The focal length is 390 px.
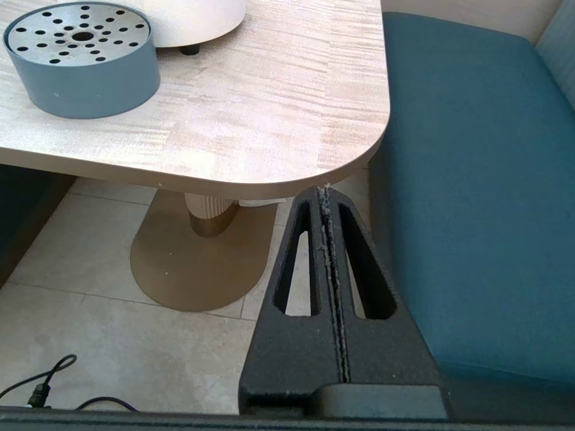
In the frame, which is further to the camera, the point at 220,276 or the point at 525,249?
the point at 220,276

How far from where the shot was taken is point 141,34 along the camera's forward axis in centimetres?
34.3

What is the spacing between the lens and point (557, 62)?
44.81 inches

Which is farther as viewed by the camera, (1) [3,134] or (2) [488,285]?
(2) [488,285]

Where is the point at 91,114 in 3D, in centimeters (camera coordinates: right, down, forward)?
(-17.0, -8.8, 33.2)

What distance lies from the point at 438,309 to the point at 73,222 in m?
1.02

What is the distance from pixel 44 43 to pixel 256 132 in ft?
0.63

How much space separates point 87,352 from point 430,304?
0.78 meters

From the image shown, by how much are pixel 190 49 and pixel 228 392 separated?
2.434ft

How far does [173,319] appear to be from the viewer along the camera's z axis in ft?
3.18

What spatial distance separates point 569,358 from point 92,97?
2.226 ft

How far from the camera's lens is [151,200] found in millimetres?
1205

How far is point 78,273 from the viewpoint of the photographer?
1024 mm

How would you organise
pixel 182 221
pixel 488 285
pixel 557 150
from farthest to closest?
pixel 182 221 → pixel 557 150 → pixel 488 285

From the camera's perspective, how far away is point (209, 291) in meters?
1.05

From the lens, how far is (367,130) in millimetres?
351

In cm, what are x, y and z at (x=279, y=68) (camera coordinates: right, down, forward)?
(-0.9, -15.5, 40.7)

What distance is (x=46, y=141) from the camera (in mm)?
314

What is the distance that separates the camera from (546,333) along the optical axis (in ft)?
1.85

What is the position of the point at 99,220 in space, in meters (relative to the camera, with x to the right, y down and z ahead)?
(-0.560, 0.015, 1.138)

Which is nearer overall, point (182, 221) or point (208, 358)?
point (208, 358)

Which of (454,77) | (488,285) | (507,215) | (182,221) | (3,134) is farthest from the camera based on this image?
(182,221)

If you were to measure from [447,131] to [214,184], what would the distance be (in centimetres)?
70.2
